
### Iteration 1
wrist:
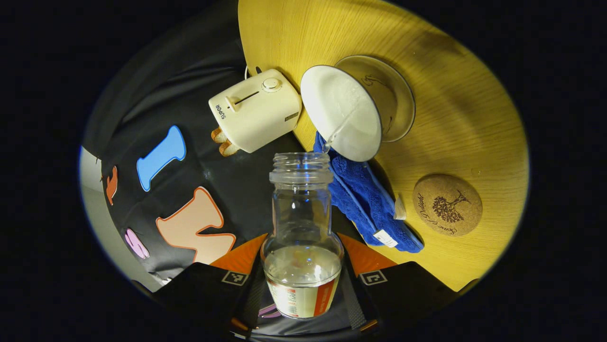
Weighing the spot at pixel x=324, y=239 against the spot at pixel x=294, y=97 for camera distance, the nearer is the spot at pixel x=324, y=239.
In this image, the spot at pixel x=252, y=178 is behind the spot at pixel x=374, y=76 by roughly 0.35 m.

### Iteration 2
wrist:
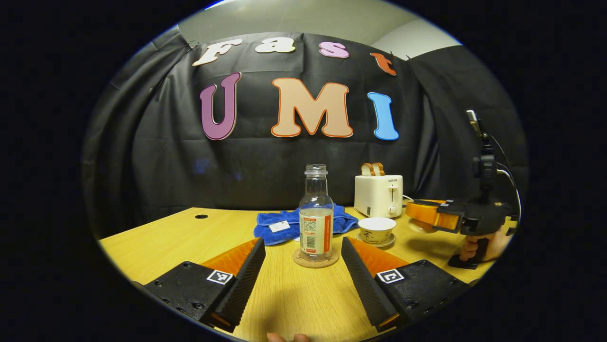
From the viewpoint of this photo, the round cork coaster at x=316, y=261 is 0.25 m away.
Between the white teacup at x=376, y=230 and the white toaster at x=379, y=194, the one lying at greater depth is the white toaster.
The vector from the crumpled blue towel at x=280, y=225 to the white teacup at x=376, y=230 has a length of 0.25 m.
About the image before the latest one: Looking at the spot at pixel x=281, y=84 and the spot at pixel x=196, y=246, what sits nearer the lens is the spot at pixel x=281, y=84.
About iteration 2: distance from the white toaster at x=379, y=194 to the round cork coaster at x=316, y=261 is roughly 0.32 m
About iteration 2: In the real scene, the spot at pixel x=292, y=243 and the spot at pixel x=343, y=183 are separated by 0.40 m, point to point.
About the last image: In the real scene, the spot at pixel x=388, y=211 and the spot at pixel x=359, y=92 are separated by 0.63 m, point to point.
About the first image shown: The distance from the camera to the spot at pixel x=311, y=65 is 0.18 m.
